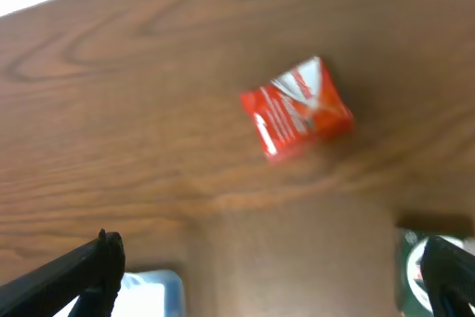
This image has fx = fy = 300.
**Question:** fingertips—the red packet distance?
**Answer:** roughly 0.187 meters

